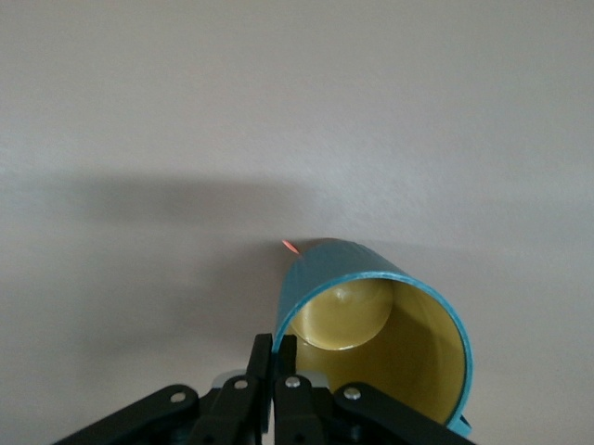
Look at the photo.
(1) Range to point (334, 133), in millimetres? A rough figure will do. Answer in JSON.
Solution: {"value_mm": 236}
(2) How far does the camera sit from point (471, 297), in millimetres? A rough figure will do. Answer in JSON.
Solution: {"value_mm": 253}
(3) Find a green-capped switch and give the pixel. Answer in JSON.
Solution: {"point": null}
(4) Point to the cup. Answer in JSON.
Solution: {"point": [376, 324]}
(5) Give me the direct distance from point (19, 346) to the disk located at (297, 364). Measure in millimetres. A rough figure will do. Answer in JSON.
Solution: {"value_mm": null}
